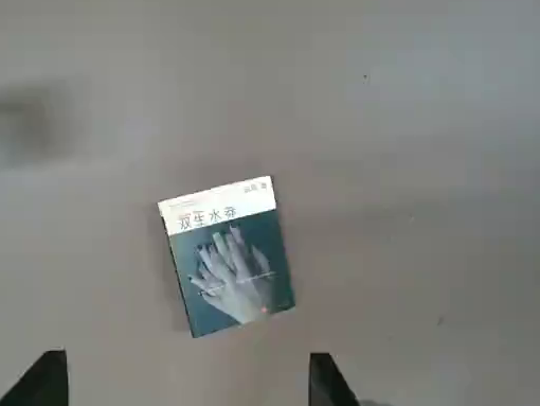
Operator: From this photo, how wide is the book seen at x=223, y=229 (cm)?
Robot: 16.4cm
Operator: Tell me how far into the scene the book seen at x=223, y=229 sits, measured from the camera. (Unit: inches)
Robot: 23.5in
